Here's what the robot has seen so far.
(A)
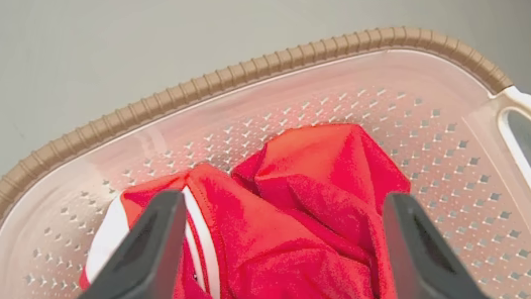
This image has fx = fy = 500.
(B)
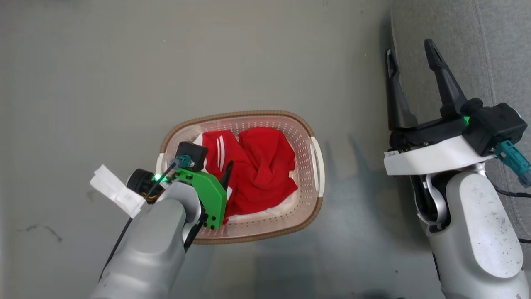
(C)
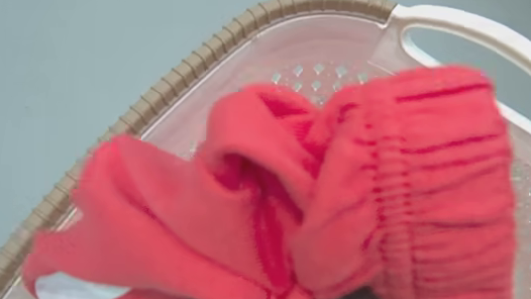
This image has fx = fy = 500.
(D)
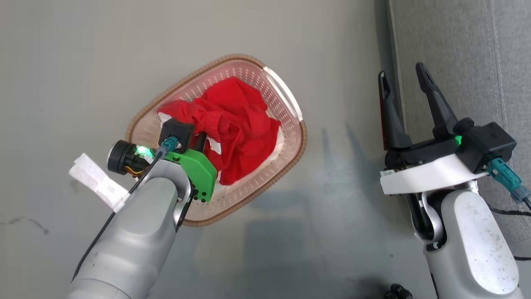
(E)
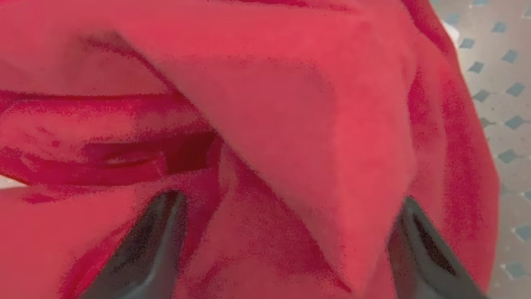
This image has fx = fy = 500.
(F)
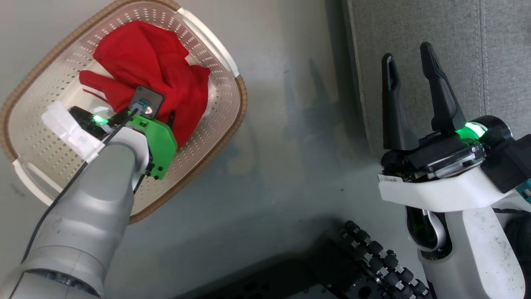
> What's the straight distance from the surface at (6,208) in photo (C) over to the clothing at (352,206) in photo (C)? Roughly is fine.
370 mm
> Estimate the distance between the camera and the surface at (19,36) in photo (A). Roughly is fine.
387 mm
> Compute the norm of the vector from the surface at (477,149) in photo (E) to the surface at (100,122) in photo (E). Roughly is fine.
114 mm
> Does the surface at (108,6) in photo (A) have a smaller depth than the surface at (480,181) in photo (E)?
Nope
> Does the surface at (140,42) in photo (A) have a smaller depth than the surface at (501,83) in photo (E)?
Nope
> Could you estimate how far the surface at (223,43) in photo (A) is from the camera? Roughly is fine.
407 mm
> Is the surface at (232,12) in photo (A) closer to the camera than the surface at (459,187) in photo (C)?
Nope
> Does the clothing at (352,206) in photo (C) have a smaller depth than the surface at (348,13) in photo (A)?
Yep
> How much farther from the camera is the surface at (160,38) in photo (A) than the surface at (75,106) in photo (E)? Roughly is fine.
283 mm
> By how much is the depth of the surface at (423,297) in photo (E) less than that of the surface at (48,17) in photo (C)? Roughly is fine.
354 mm
